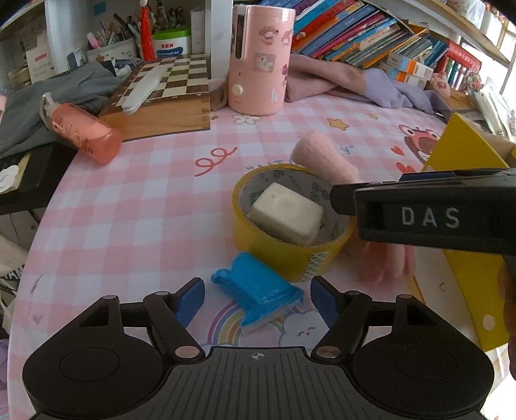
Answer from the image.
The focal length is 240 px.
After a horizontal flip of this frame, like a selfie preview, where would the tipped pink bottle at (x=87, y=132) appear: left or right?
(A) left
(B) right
(B) right
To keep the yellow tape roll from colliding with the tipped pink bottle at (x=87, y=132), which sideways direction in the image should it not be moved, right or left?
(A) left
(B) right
(A) left
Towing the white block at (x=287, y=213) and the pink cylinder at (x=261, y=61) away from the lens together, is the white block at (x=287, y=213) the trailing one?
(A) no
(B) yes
(B) yes
